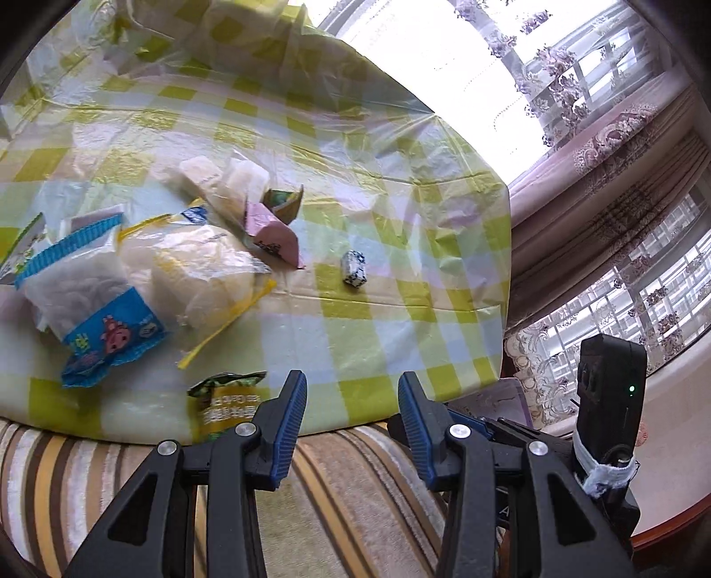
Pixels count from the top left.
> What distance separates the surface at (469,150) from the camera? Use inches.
18.0
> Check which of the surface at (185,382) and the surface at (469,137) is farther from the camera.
surface at (469,137)
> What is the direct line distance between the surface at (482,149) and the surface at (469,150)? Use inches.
21.7
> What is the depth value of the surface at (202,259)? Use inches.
5.5
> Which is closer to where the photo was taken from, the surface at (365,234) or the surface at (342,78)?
surface at (365,234)
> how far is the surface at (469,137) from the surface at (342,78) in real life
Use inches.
24.0
